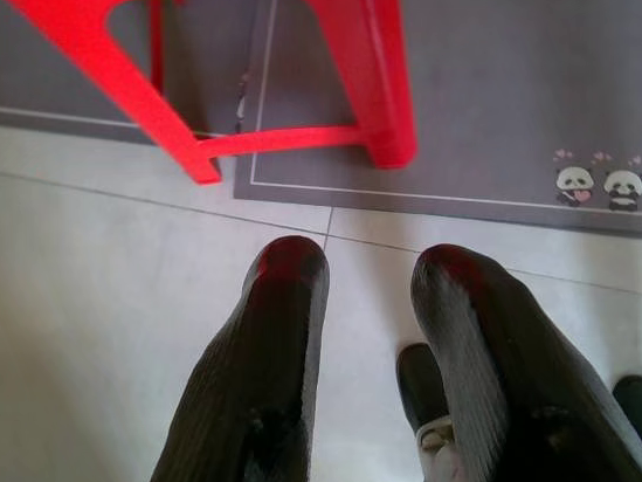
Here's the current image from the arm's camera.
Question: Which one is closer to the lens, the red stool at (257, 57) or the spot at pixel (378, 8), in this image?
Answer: spot at pixel (378, 8)

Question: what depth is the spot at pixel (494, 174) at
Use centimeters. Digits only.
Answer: 65.0

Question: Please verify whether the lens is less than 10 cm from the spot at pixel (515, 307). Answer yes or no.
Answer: Yes

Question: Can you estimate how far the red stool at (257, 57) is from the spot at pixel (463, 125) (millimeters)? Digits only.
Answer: 326

